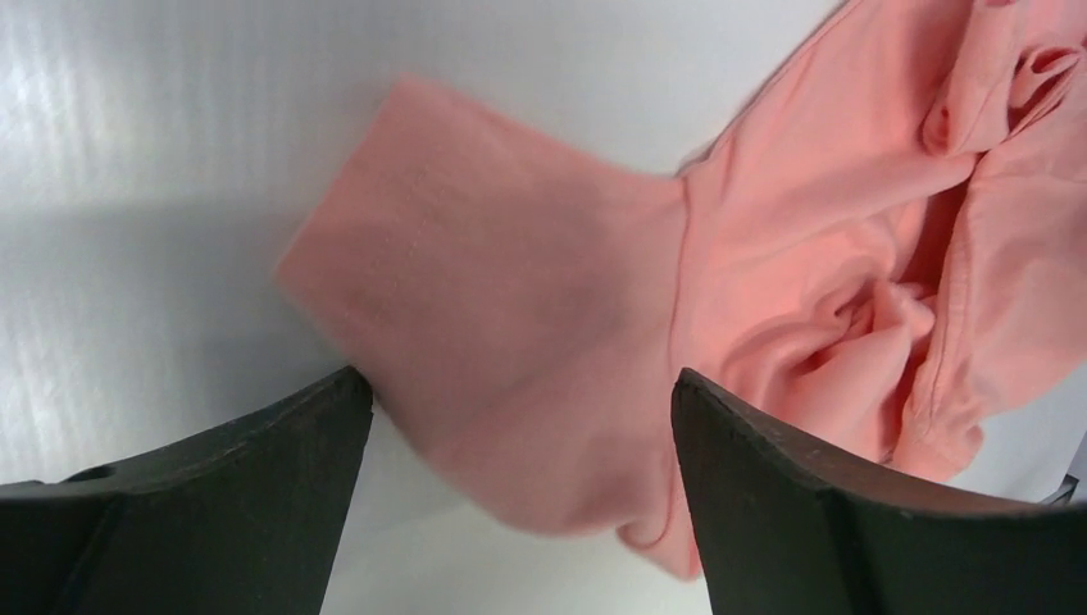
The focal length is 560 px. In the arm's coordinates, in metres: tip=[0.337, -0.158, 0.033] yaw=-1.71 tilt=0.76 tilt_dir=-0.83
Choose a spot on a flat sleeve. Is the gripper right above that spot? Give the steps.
Flat sleeve: pixel (513, 320)
Going straight down, the gripper lands at: (503, 363)
Error right in the picture ≈ 0.005 m
Error up in the picture ≈ 0.011 m
Picture right, in the arm's axes = (cos(yaw), sin(yaw)) = (cos(-1.71), sin(-1.71)) = (-0.139, -0.990)
Picture up, in the arm's axes = (-sin(yaw), cos(yaw)) = (0.990, -0.139)
Move = error right · picture right + error up · picture up = 0.005 · (-0.139, -0.990) + 0.011 · (0.990, -0.139) = (0.010, -0.006) m
Target = tip + move = (0.337, -0.158) + (0.010, -0.006) = (0.347, -0.164) m
Length of the move = √(0.010² + (-0.006)²) = 0.012 m
Lined up (within 0.02 m)? 0.012 < 0.02, so yes
